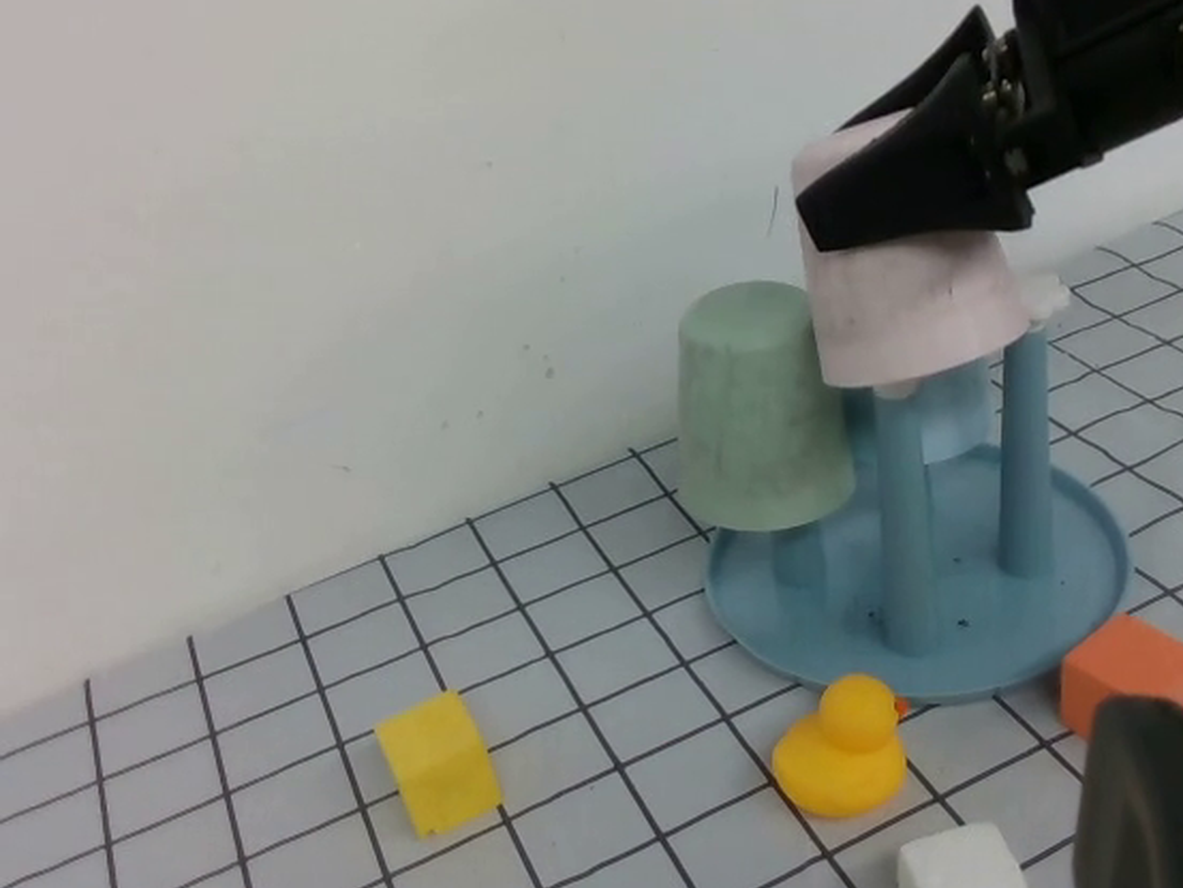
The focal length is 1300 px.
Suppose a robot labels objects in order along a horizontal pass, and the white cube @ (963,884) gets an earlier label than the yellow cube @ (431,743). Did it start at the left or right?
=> Right.
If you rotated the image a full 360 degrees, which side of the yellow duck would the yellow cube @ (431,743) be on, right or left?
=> Left.
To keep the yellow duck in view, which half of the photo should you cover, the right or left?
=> Left.
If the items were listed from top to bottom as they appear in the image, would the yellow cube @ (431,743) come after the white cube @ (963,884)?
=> No.
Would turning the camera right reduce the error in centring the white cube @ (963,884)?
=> Yes.
